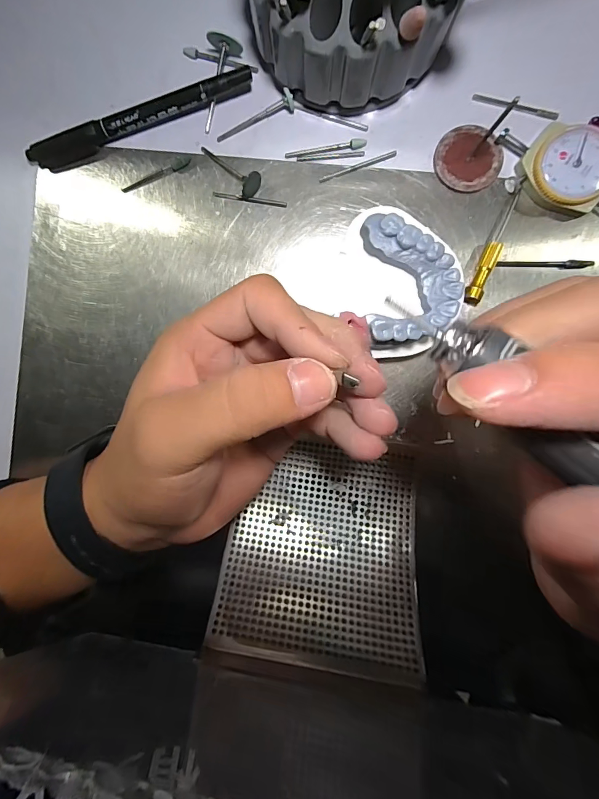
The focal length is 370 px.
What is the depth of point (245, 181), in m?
0.209
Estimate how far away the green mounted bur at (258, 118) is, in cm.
20.9
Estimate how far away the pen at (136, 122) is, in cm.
21.4
